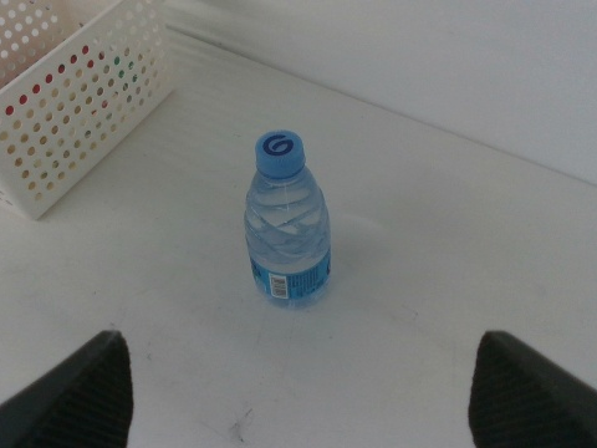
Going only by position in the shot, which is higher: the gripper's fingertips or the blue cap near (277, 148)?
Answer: the blue cap near (277, 148)
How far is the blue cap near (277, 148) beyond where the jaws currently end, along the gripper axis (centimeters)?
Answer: 24.7
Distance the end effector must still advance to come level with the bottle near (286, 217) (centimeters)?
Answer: 26.1
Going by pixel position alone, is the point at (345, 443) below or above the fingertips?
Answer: below
